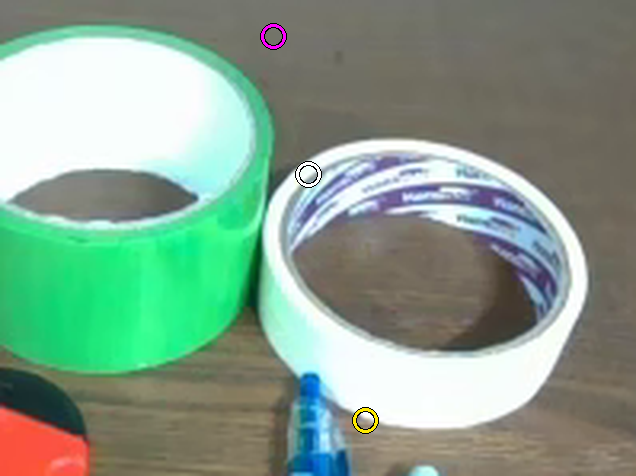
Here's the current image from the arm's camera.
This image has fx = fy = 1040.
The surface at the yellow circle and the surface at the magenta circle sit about 0.18 m from each other.
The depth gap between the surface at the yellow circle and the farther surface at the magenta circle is 0.12 m.
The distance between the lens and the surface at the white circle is 0.31 m.
